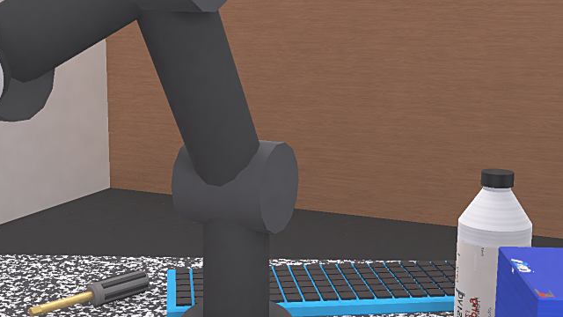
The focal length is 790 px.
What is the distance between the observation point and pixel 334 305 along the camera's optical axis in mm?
812

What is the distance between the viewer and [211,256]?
27.15 inches

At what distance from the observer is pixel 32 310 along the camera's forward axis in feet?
2.55

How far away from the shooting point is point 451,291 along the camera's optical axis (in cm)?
84.3

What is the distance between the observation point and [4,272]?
3.081 feet

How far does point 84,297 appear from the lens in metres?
0.82

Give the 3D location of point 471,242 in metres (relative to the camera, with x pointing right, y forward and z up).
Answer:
(0.178, 0.740, -0.078)

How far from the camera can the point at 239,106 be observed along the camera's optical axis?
2.063 ft

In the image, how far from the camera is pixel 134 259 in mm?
995

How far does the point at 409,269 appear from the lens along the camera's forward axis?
917mm

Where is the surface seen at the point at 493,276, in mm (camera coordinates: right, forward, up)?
(195, 734, -109)

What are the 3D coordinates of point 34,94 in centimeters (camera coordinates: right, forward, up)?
(-19.0, 60.1, 4.9)
